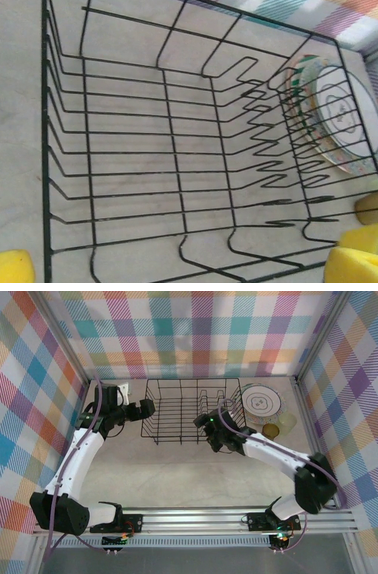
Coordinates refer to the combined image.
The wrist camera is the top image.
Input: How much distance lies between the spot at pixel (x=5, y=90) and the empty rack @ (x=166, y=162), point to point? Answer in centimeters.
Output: 21.1 cm.
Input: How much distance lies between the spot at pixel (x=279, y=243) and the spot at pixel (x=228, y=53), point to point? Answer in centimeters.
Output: 33.2 cm.
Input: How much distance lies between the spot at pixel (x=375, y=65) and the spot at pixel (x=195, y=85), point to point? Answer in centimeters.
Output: 63.1 cm.
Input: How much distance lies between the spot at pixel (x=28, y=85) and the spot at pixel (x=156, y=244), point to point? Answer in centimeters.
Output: 24.6 cm.
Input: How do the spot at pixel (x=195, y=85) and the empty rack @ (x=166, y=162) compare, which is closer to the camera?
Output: The empty rack @ (x=166, y=162).
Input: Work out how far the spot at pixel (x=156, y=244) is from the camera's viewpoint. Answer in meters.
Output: 0.348 m.
